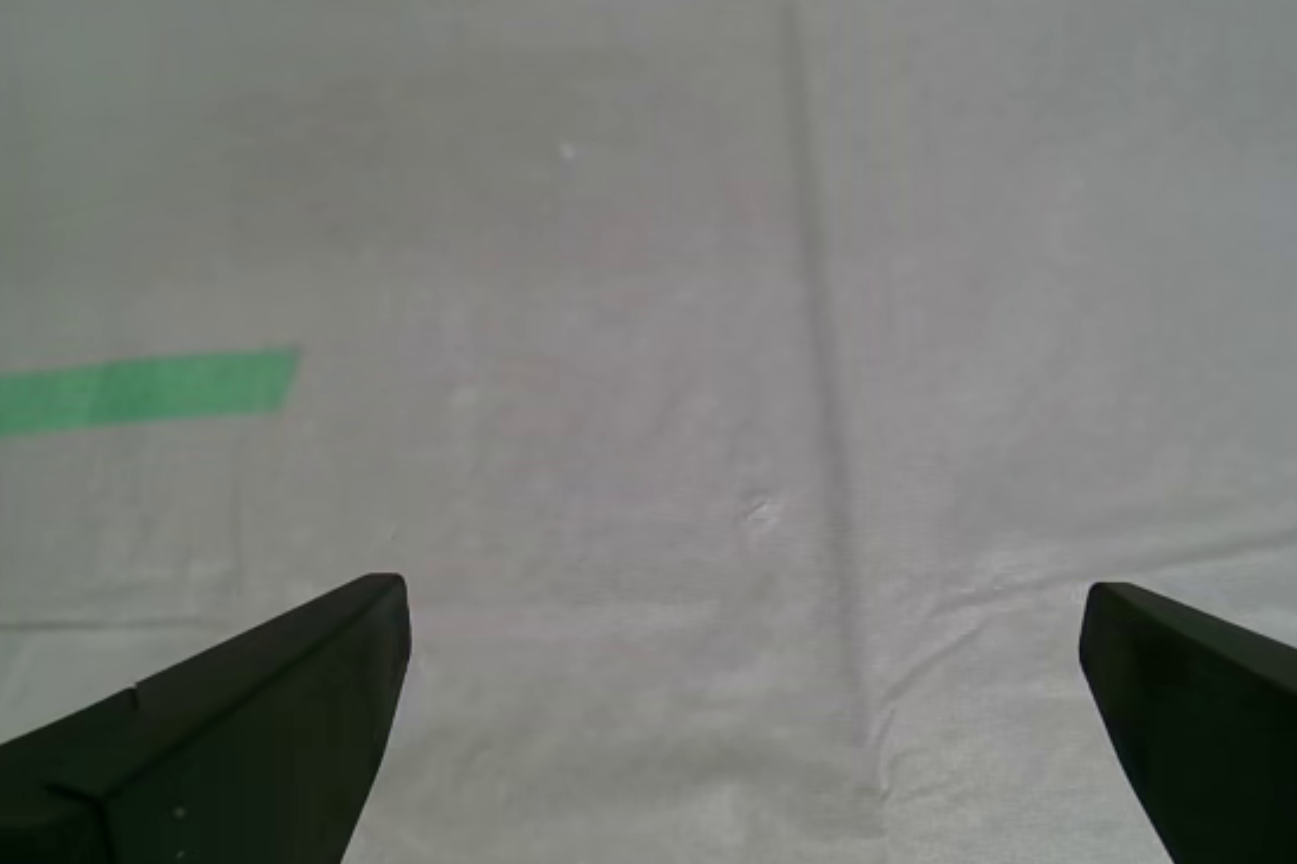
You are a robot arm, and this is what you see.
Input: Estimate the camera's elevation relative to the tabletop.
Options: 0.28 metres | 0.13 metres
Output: 0.28 metres
